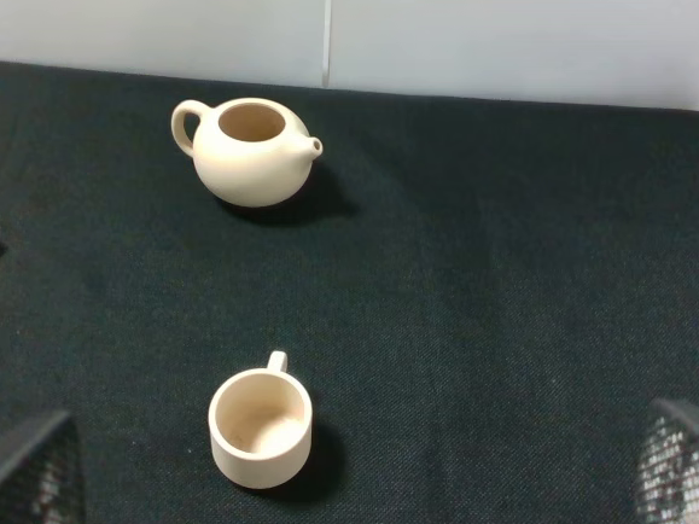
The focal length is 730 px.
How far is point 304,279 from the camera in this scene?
19.77 inches

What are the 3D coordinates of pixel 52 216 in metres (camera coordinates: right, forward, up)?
(-0.212, 0.526, 0.032)

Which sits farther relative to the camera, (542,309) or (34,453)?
(542,309)

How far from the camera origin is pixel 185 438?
1.353ft

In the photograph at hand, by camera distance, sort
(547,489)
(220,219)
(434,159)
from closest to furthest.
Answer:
(547,489) → (220,219) → (434,159)

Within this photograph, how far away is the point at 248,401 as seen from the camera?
409 millimetres

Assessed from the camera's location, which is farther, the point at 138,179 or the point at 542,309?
the point at 138,179

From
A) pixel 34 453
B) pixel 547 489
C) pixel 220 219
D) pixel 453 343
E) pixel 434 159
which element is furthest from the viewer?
pixel 434 159

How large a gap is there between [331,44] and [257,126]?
0.462 feet

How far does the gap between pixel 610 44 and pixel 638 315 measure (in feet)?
0.867

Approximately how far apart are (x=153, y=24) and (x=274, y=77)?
0.365ft

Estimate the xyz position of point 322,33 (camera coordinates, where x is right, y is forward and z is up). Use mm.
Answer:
(-23, 638, 197)

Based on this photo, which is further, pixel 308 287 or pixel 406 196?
pixel 406 196

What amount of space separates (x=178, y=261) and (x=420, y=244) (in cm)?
17.3

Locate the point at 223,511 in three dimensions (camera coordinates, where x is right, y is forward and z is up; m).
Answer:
(-0.066, 0.385, -0.130)

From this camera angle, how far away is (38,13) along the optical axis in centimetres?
63.1

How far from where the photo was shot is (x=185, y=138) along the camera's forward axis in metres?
0.561

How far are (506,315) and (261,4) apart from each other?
33.4 centimetres

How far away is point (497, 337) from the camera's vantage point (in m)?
0.480

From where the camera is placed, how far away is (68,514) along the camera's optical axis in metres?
0.100

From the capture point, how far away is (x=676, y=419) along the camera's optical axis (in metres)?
0.102

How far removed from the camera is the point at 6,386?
0.427 metres

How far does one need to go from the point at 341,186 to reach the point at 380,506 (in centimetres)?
26.2
